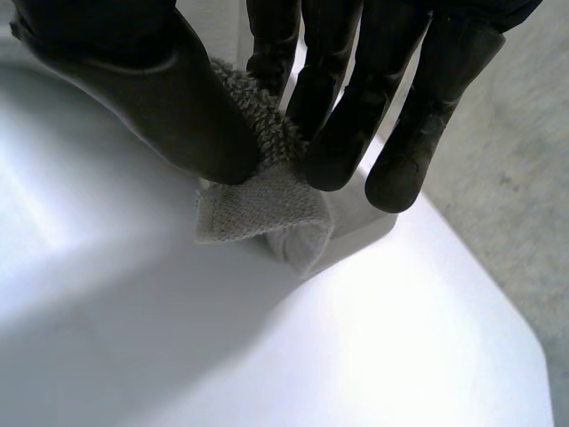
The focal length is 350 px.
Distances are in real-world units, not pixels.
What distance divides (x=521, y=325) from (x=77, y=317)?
598 millimetres

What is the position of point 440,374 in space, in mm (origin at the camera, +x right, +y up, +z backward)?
(145, -150, -316)

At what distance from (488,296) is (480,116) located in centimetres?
26.6

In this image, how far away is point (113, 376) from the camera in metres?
0.158

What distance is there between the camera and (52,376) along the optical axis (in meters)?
0.145

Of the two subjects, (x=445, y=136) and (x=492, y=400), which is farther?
(x=445, y=136)

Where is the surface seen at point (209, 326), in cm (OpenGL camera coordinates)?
(-4.1, -6.6, -20.1)

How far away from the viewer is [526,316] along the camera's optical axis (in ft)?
1.792

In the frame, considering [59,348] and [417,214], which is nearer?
[59,348]

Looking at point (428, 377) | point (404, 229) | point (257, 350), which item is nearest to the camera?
point (257, 350)

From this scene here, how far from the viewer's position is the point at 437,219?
55.7 cm

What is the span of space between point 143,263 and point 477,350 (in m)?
0.373

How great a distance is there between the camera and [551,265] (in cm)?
51.3

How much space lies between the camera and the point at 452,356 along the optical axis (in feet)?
1.141

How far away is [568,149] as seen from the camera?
1.547 feet

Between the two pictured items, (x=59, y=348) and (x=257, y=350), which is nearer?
(x=59, y=348)

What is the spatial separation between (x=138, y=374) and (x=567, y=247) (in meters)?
0.583

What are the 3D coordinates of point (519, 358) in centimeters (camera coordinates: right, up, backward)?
(30.6, -19.1, -44.6)

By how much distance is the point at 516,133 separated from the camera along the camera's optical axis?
500 mm

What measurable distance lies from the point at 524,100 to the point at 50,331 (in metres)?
0.591

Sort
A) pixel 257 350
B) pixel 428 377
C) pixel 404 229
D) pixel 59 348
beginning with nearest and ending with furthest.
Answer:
pixel 59 348 → pixel 257 350 → pixel 428 377 → pixel 404 229

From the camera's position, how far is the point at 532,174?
50.0 centimetres

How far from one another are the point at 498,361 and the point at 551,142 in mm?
305
